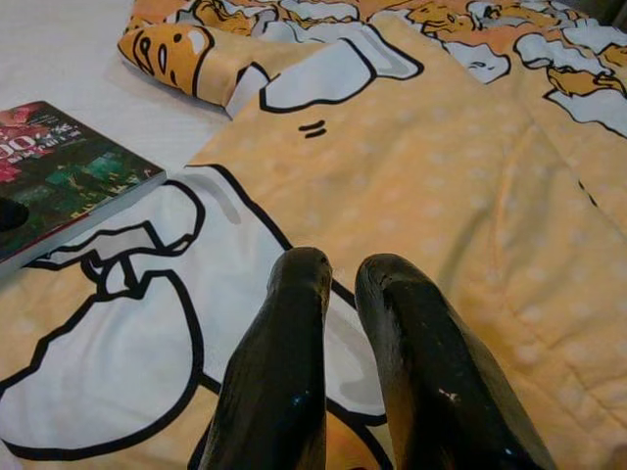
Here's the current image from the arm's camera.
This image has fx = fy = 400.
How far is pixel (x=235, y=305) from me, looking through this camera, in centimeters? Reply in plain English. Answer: Roughly 24 centimetres.
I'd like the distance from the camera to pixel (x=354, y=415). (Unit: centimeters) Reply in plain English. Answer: Its depth is about 20 centimetres.
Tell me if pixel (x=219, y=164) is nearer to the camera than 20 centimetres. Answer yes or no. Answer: no
